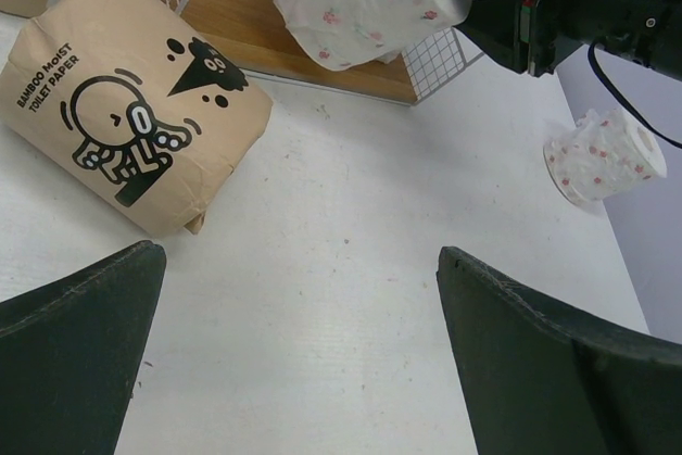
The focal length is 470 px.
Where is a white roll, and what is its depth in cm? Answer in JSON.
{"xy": [603, 160], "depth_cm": 63.6}
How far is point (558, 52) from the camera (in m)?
0.33
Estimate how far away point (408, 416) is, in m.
0.36
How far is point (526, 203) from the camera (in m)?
0.61
